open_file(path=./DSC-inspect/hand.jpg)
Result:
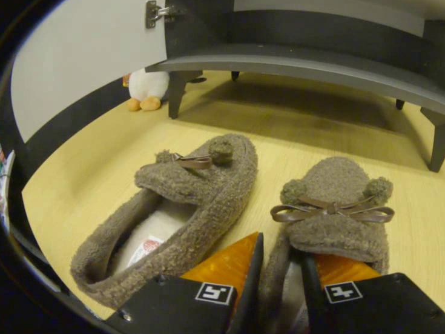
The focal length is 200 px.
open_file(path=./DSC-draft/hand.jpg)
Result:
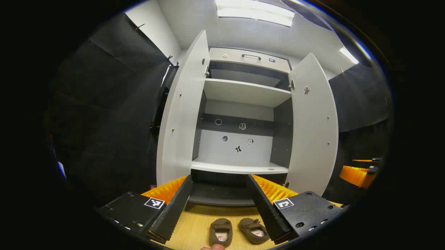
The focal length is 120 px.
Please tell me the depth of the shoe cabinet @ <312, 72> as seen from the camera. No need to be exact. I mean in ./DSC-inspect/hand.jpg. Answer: 16 cm
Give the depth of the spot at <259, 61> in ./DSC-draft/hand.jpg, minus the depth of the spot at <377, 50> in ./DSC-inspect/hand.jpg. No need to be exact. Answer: 30 cm
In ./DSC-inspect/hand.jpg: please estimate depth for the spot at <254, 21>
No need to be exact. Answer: 34 cm
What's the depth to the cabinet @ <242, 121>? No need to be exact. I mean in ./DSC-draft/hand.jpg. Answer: 75 cm
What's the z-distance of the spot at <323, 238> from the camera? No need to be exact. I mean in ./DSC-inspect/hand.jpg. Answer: 9 cm
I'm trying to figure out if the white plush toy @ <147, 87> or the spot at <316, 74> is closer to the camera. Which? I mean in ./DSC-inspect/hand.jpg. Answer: the spot at <316, 74>
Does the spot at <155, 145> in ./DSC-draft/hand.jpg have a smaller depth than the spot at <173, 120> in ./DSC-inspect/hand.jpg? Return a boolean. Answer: false
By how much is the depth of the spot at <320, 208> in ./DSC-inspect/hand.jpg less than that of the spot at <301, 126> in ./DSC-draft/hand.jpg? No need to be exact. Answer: 32 cm
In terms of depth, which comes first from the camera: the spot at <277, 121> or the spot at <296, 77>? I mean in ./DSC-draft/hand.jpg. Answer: the spot at <296, 77>
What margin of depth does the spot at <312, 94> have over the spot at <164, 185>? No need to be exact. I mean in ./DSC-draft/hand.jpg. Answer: 24 cm
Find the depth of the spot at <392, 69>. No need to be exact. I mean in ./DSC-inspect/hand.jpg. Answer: 19 cm
